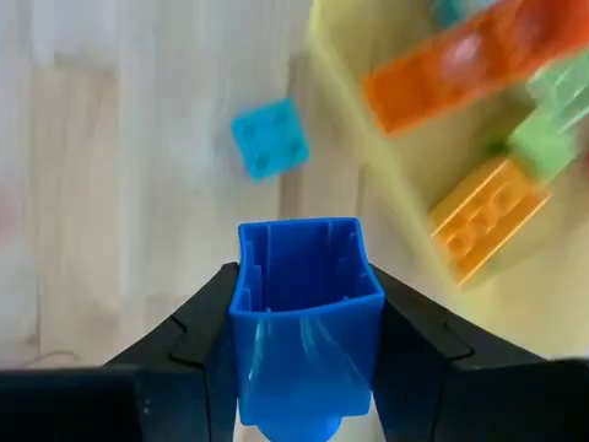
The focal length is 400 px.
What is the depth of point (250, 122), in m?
0.194
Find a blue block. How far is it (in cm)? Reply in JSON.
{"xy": [268, 134], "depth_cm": 19.5}
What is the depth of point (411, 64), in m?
0.183
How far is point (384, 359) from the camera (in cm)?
8.2
